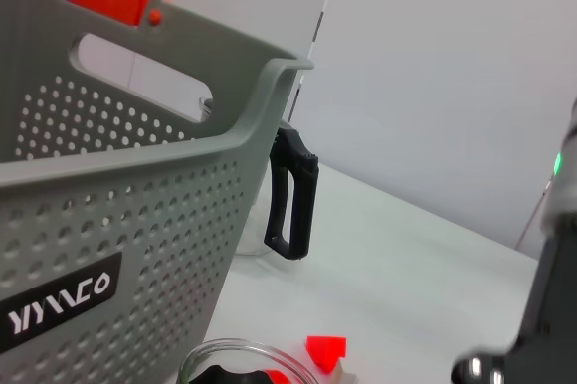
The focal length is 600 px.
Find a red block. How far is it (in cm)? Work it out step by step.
Location: (325, 350)
Edge pixels: (326, 336), (326, 372)
Size in pixels = 372 - 336 = 36 px
Real size ≈ 2.5 cm
Depth = focal length × real size / size in pixels = 600 × 2.5 / 36 = 41.7 cm
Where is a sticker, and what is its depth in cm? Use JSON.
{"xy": [30, 313], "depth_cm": 20.5}
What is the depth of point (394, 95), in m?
0.89
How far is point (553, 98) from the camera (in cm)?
81.9
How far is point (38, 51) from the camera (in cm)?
41.7
